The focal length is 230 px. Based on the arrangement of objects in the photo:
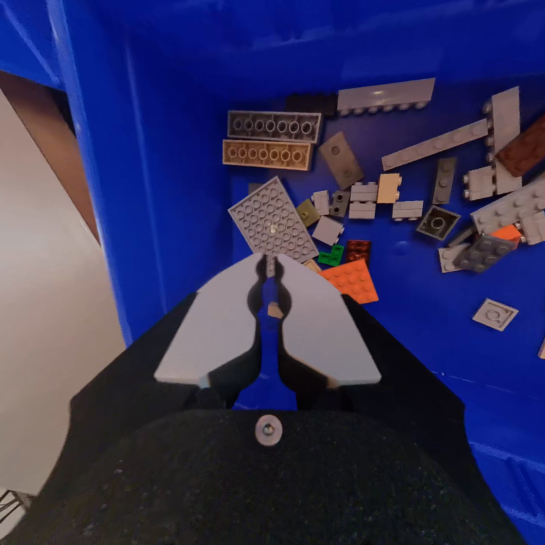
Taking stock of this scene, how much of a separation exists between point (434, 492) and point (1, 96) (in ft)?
0.987

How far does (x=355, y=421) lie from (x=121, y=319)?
5.03 inches

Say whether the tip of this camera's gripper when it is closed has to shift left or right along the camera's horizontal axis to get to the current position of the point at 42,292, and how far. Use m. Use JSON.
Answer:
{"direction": "left", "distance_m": 0.284}

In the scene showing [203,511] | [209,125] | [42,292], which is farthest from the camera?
[42,292]

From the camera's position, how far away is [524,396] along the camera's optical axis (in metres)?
0.156

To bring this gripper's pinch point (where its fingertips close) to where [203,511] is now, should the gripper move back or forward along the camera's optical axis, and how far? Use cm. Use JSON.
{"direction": "back", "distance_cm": 10.5}

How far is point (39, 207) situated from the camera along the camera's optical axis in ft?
0.660

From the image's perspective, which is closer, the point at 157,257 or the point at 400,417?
the point at 400,417

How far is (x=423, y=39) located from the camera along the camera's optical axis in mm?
95

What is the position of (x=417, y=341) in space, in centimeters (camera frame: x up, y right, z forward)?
(-5.1, 10.8, 17.0)

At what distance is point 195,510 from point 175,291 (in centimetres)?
12.9

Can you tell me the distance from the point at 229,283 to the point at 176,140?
0.311ft

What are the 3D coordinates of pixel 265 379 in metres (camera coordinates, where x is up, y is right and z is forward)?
(-0.079, -0.005, 0.170)

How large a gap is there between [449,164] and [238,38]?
0.122 m

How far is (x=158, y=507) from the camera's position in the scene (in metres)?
0.039

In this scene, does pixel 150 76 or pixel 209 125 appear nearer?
pixel 150 76

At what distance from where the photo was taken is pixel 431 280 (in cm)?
15.5

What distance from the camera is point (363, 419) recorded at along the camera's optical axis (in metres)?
0.051

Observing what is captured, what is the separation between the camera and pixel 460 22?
8.6cm

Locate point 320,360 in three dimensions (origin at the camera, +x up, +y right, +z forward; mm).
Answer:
(-26, 14, 68)

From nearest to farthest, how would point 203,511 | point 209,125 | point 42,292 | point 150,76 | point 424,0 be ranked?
point 203,511 → point 424,0 → point 150,76 → point 209,125 → point 42,292

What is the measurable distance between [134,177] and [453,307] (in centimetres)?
20.9

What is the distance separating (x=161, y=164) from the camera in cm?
12.7

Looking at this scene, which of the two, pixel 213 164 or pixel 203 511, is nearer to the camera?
pixel 203 511

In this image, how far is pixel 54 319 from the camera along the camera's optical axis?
305mm

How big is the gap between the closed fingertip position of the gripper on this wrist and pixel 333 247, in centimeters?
5.1

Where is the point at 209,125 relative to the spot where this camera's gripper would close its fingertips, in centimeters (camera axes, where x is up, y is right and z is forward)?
(8.9, -4.0, 0.9)
